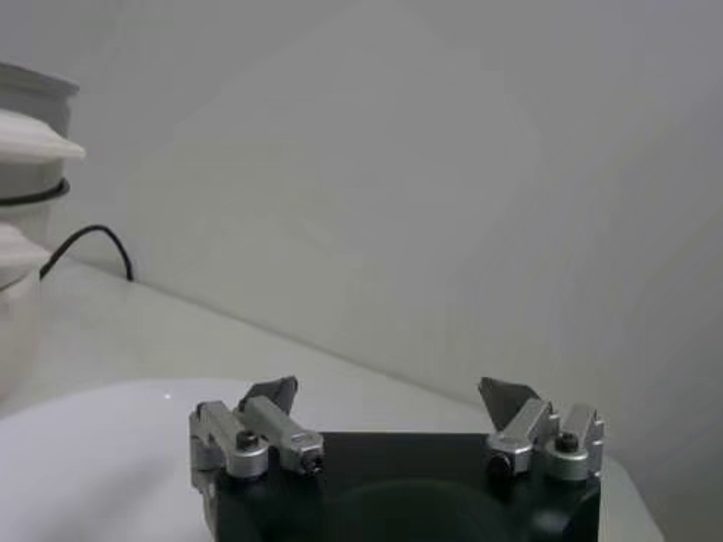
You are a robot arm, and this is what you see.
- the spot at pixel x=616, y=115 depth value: 47cm
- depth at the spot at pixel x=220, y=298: 60cm
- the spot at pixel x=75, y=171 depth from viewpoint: 62cm
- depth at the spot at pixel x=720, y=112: 45cm
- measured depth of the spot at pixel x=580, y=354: 52cm
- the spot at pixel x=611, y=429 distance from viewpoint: 52cm
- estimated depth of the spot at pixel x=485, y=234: 52cm
